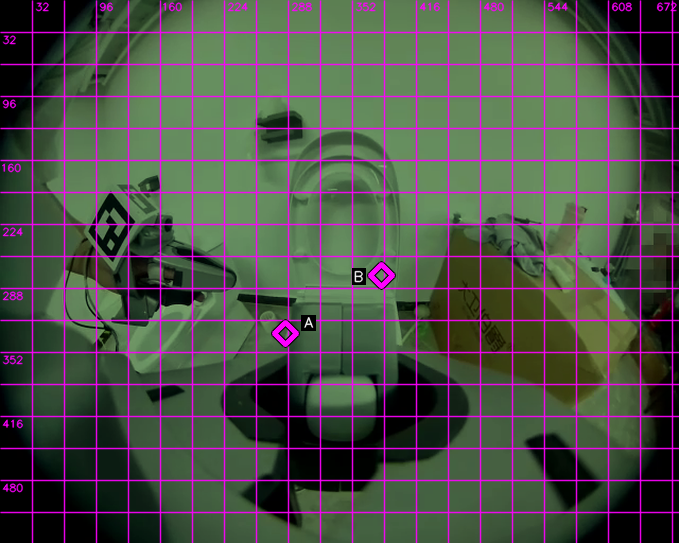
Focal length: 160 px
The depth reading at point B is 0.568 meters.
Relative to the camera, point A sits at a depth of 0.965 meters.
